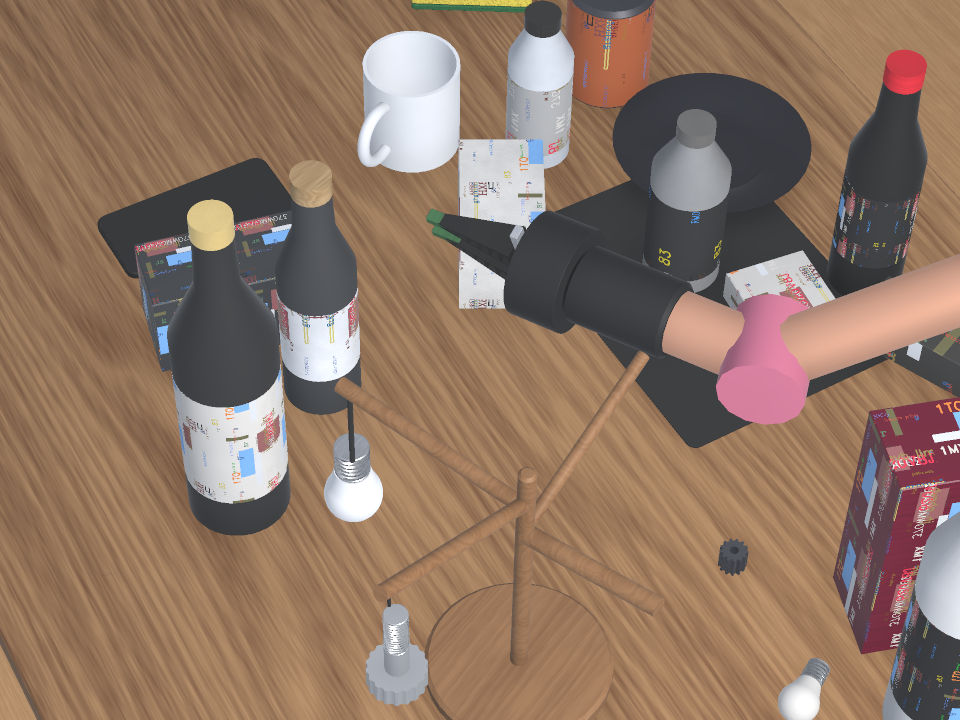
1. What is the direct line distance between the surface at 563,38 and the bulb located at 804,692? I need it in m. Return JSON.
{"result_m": 0.59}
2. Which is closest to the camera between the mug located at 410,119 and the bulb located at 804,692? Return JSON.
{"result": "bulb"}
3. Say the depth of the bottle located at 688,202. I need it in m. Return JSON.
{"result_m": 1.83}
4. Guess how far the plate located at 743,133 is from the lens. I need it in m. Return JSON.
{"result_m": 2.03}
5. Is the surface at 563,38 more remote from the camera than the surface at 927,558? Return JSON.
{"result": true}
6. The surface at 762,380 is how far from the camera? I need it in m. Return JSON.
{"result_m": 1.60}
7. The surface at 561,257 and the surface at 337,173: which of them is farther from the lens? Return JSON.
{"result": "surface at 337,173"}
